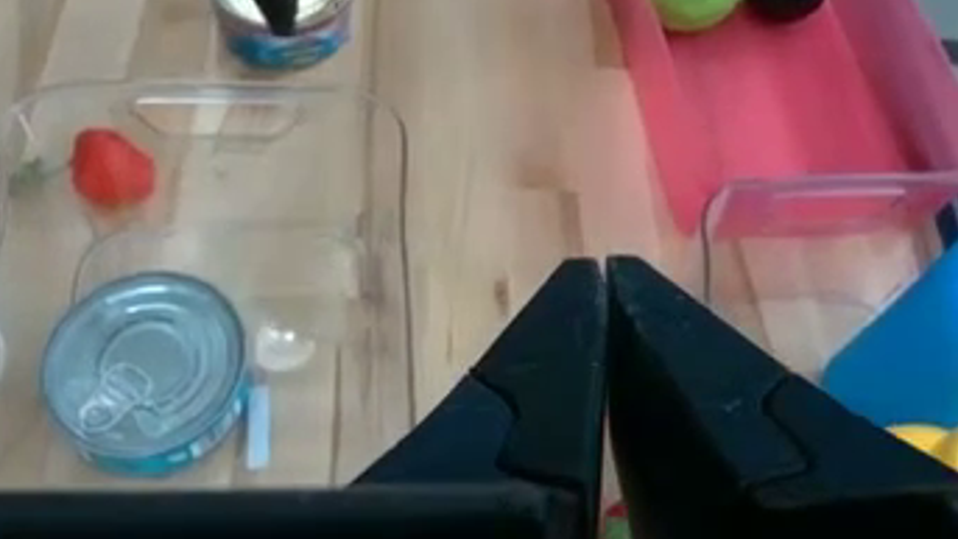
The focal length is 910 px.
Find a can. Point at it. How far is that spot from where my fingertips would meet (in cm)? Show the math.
Where the fingertips would meet: at (623, 307), depth ≈ 10.9 cm
Can: at (143, 356), depth ≈ 39.8 cm
Ahead = object depth − fingertip depth = 39.8 − 10.9 = 28.9 cm
Right of the fingertips ≈ -18.2 cm
Down from the fingertips ≈ 7.1 cm
Straight-line distance = √(ahead² + right² + down²) = √(28.9² + (-18.2)² + 7.1²) = 34.9 cm
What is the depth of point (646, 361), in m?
0.081
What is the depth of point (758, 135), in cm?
58.4
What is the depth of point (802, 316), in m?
0.511
